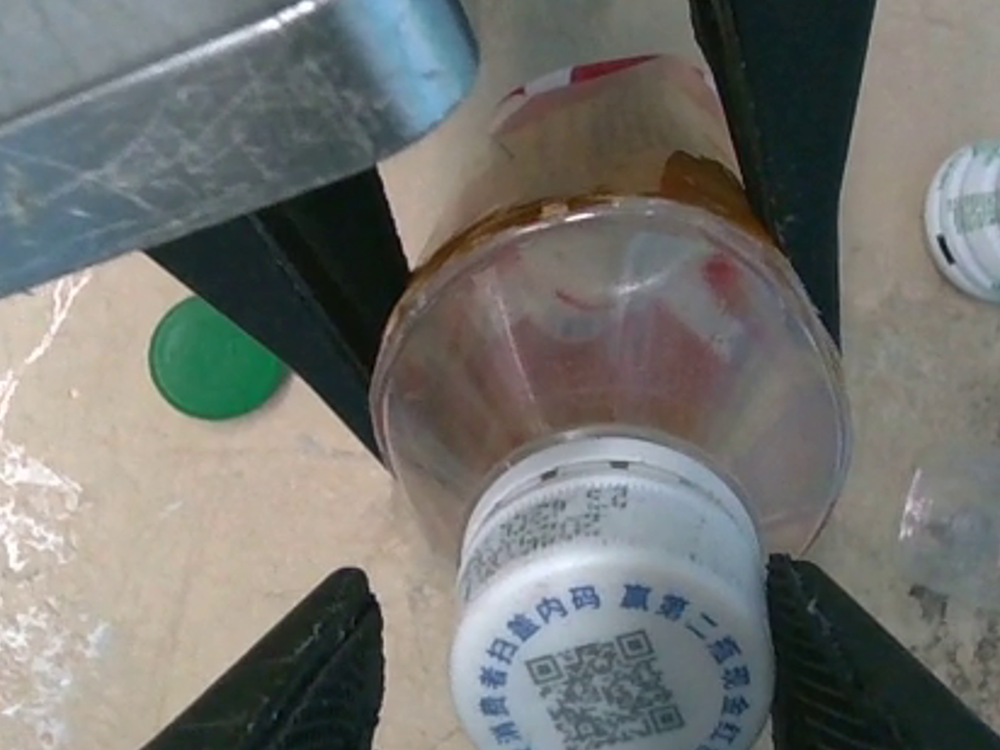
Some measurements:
<question>From the camera's view, if a tape measure were pulled out from the dark green cap at (219, 358) to reach the gripper, which way would it extend, right or left?</question>
<answer>right</answer>
<question>If a scanner read the photo column by column starting from the left, which would it reach first: the dark green cap at (219, 358) or the white cap at (615, 656)?</question>
<answer>the dark green cap</answer>
